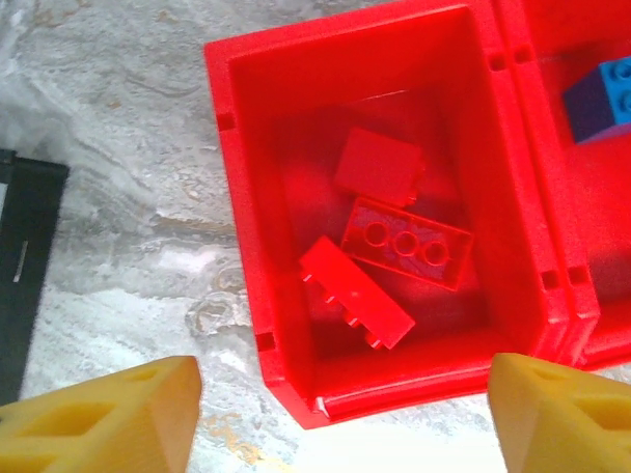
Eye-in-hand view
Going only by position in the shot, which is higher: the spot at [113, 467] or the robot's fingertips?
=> In the shot, the robot's fingertips appear higher than the spot at [113, 467].
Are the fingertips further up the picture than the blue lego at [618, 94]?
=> No.
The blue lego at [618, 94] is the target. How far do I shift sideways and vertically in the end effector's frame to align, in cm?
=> It's 13.3 centimetres to the right and 4.4 centimetres up in the gripper's frame.
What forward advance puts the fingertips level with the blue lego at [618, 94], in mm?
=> 135 millimetres forward.
